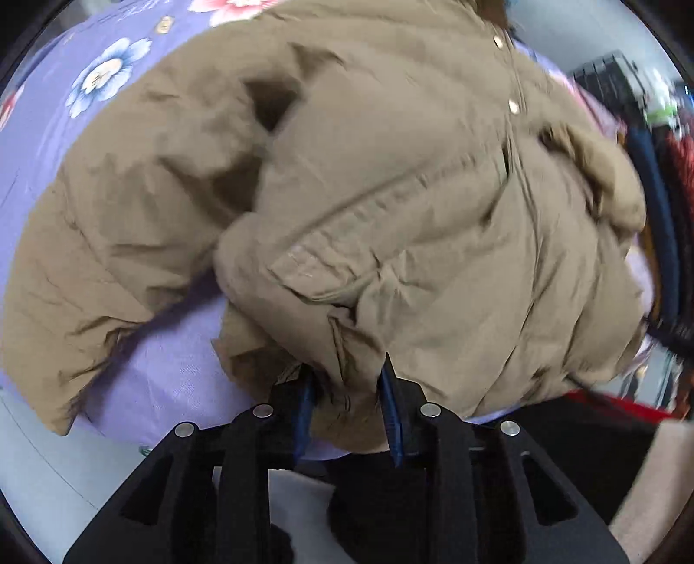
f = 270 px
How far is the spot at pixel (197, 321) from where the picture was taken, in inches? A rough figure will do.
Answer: 7 in
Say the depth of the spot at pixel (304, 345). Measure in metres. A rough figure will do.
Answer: 0.10 m
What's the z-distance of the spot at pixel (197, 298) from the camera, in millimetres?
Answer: 176 mm
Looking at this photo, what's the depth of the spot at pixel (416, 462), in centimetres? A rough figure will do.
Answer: 7 cm
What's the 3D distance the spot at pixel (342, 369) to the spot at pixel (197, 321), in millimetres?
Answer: 131 mm
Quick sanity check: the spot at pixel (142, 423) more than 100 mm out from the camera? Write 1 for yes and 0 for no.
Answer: 1
